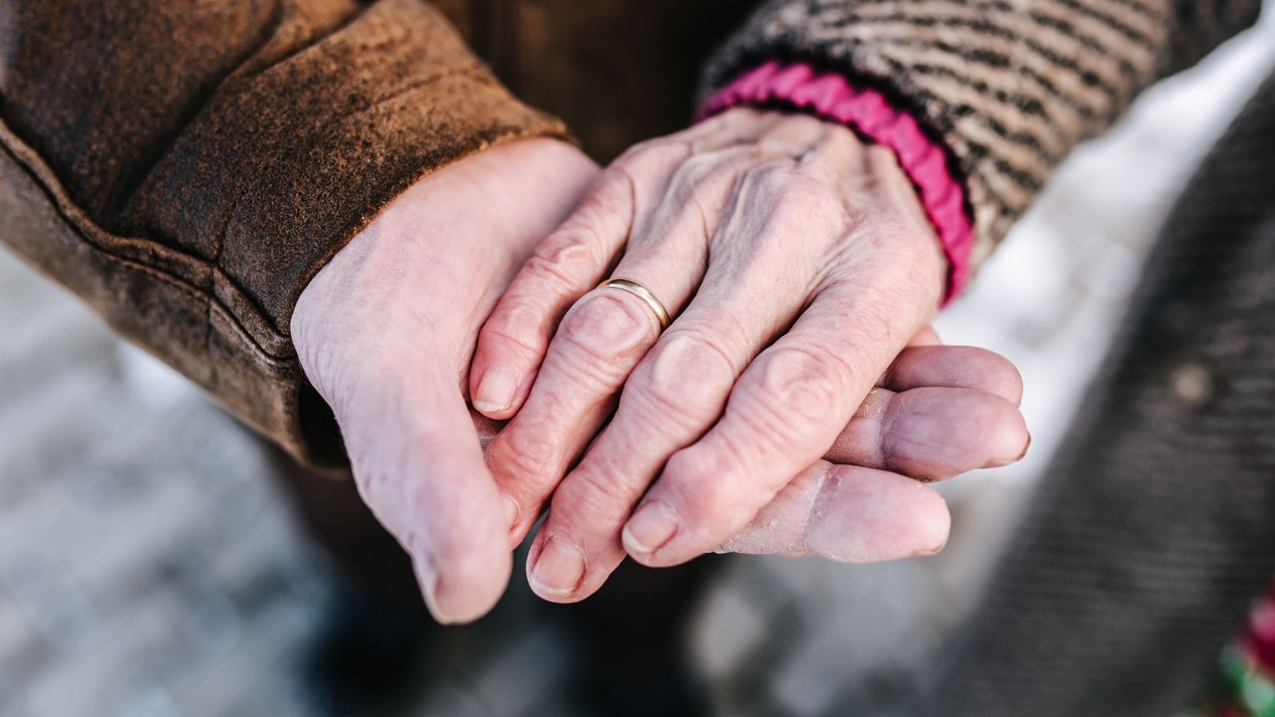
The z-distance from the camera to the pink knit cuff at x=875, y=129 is 260 millimeters.
